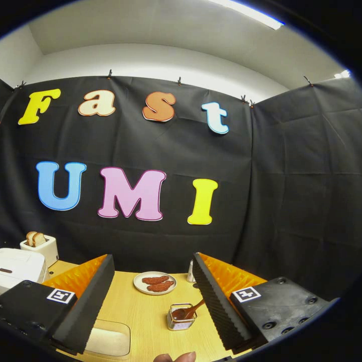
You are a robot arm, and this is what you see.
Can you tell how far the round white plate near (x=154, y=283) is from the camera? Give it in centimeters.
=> about 59.2 cm
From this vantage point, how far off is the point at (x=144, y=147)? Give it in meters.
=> about 0.859 m
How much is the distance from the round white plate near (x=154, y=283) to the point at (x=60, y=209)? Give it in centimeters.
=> about 66.6 cm
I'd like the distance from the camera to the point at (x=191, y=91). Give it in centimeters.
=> about 103.8 cm
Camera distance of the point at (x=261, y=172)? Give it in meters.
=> about 1.023 m
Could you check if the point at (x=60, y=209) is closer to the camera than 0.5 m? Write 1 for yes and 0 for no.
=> 0
